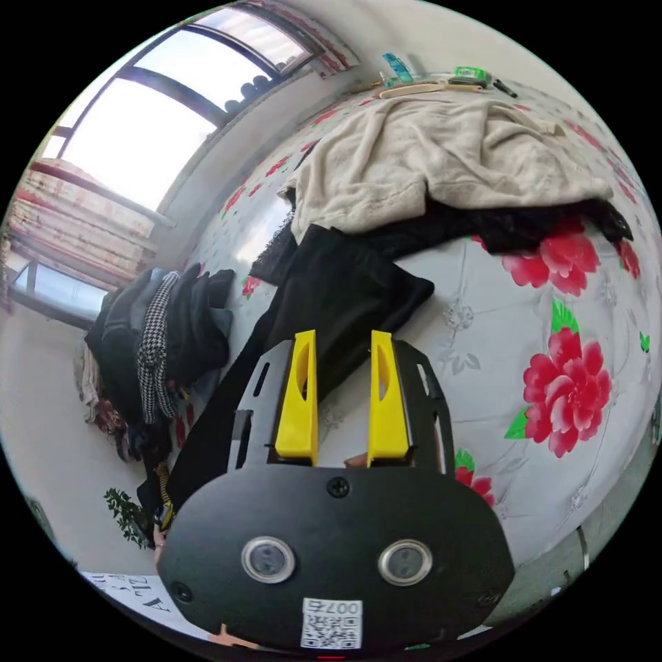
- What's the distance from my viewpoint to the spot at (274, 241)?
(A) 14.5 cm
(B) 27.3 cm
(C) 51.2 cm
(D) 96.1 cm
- (C)
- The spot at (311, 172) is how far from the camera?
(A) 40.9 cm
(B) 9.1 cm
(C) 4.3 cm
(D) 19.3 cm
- (A)
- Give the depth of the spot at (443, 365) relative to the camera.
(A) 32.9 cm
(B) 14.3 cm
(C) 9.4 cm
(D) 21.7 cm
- (D)
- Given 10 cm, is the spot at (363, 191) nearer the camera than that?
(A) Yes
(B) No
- (B)
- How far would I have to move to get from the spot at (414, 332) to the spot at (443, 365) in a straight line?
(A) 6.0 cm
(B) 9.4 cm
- (A)
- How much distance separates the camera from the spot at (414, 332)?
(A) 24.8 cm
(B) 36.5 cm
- (A)
